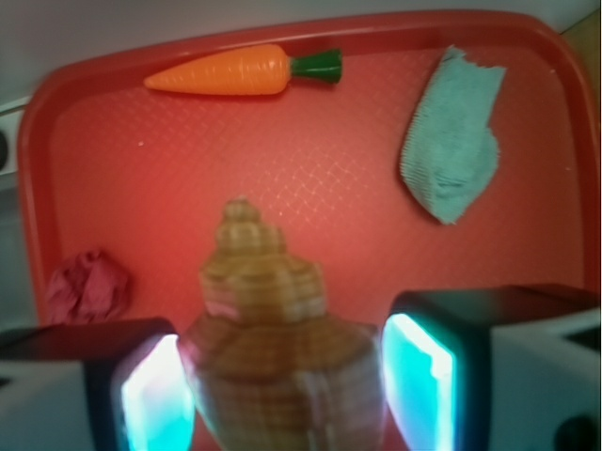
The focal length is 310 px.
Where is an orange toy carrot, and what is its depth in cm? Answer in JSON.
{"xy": [260, 69], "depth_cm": 18.2}
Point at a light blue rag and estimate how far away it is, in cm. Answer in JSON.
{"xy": [450, 147], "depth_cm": 18.1}
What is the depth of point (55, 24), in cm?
15.8
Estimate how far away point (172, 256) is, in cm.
21.0
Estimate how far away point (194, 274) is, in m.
0.21
